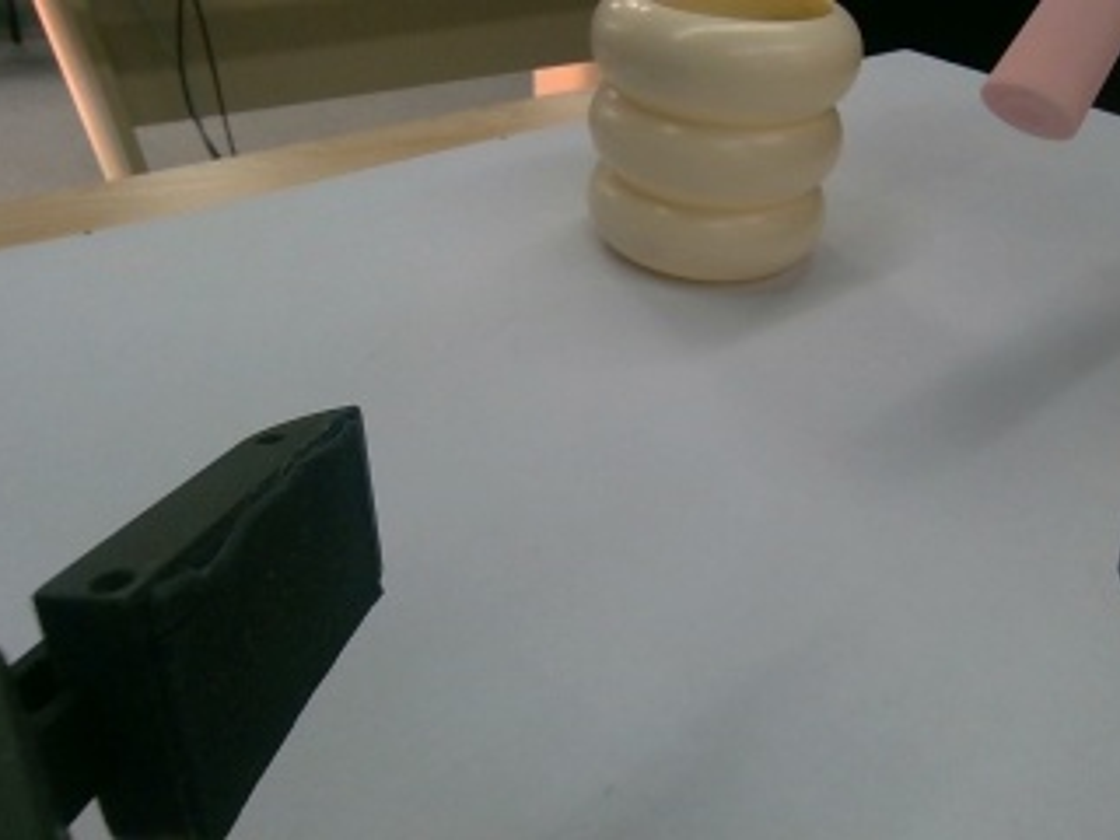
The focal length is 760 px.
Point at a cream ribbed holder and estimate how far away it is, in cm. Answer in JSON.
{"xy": [726, 71], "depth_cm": 25.9}
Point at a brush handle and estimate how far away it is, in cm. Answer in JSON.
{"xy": [1048, 78], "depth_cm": 21.8}
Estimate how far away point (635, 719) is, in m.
0.171
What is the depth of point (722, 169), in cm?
27.9
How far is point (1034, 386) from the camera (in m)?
0.281
